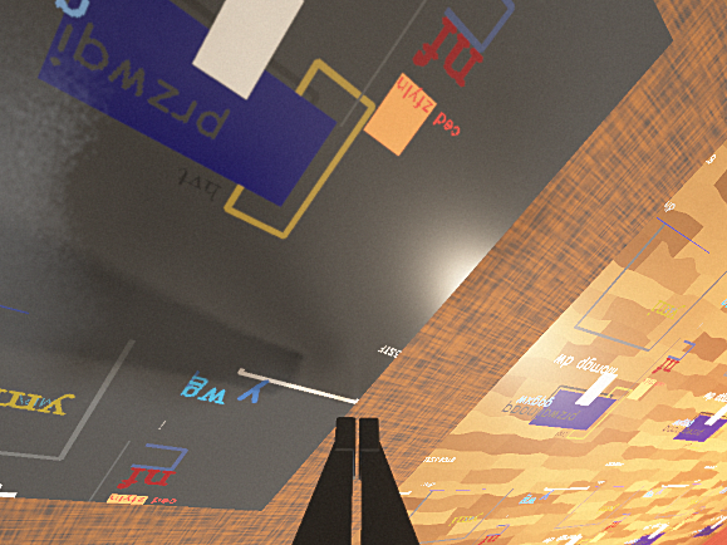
Prompt: What's the depth of the book at (241, 205) in this frame, in cm? Tell me briefly.
Response: Maybe 11.2 cm.

Prompt: Measure the straight-line distance from the spot at (156, 253) to the book at (241, 205). Give it in cm. Tell me briefly.
Response: ~2.5 cm

Prompt: Can you estimate how far the spot at (716, 404) is from the spot at (509, 361), in cm? Tell me briefly.
Response: 26.6 cm

Prompt: In this image, is the spot at (323, 317) over 34 cm away from the camera? (yes/no)
Response: no

